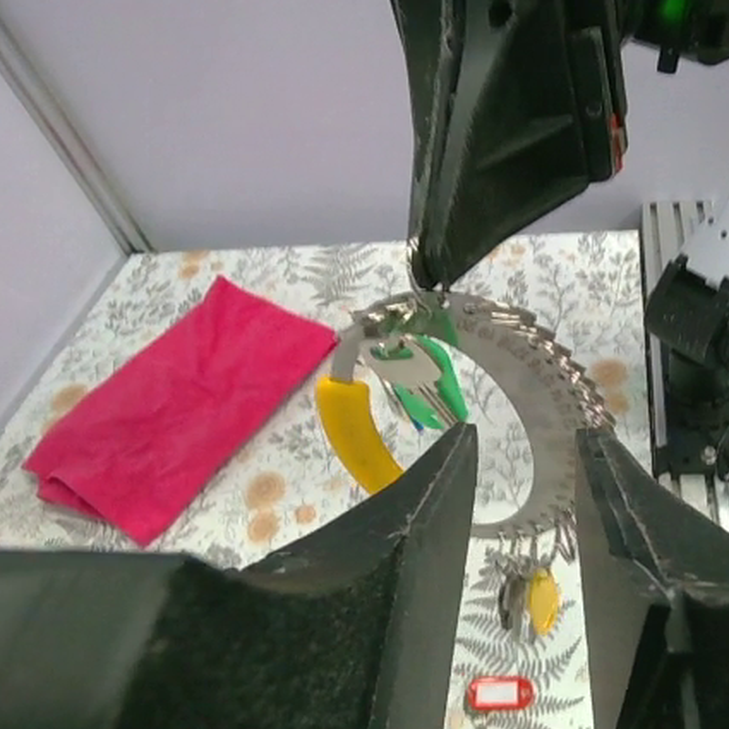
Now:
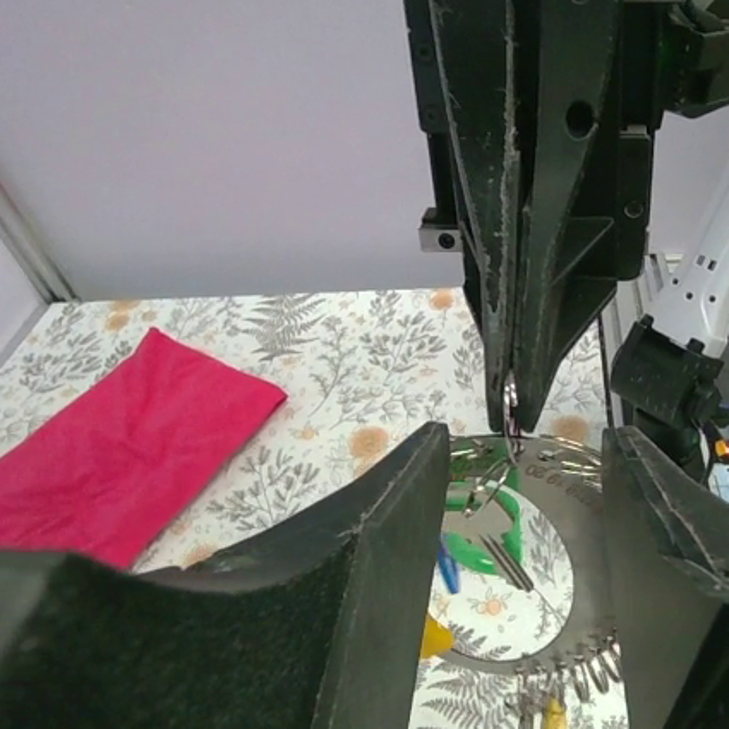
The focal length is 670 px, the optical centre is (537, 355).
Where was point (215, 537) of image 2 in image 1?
[275, 465]
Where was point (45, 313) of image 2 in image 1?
[125, 263]
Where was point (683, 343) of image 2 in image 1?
[717, 283]
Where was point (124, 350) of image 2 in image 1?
[195, 297]
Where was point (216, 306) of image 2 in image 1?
[278, 256]
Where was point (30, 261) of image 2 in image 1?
[111, 216]
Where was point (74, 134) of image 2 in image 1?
[146, 94]
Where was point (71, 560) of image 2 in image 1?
on the gripper
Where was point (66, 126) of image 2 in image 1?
[138, 86]
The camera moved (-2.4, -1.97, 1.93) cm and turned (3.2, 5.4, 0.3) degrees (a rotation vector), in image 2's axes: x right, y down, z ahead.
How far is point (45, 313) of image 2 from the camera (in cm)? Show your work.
Match in image 1: (125, 263)
Lens distortion: too large to triangulate
Depth by eye ~ 85.2 cm
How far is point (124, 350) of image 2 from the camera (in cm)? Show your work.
Match in image 1: (195, 297)
Lens distortion: small
With the camera's turn undone = (195, 297) rotated by (-3.2, -5.4, -0.3) degrees = (112, 334)
Disparity in y = 334 - 350 = -16 px
Pixels from centre = 334 - 355 = -21 px
Depth = (focal length * move down - pixels from centre * move ahead) / disparity = (670 * (-1.97) - (-21) * 1.93) / (-16) = (-1319.9 - (-40.53)) / (-16) = -1279.37 / (-16) = 80.0 cm
